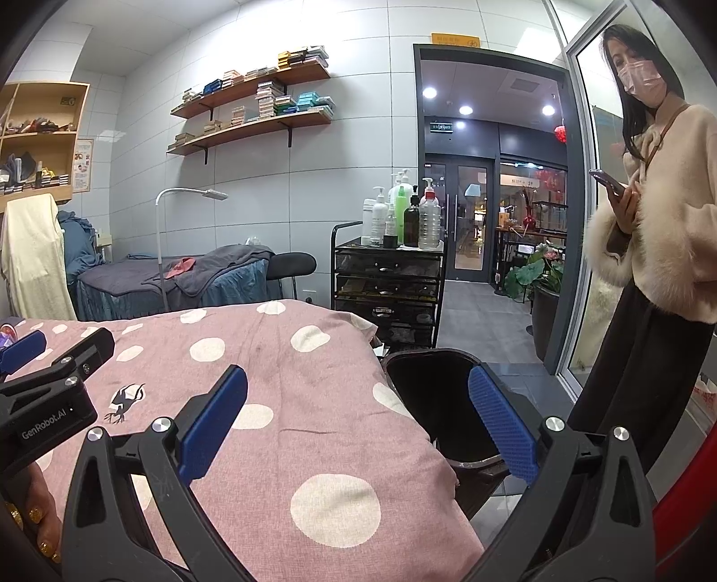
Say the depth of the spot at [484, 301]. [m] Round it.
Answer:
Somewhere near 3.35 m.
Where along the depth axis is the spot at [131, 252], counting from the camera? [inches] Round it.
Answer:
Depth: 78 in.
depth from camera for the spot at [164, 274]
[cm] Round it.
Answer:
Roughly 98 cm from the viewpoint.
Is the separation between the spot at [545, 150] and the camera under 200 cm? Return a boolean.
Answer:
false
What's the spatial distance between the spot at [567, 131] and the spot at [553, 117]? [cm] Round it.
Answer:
It's about 271 cm.
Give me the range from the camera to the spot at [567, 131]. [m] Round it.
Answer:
Approximately 1.08 m.
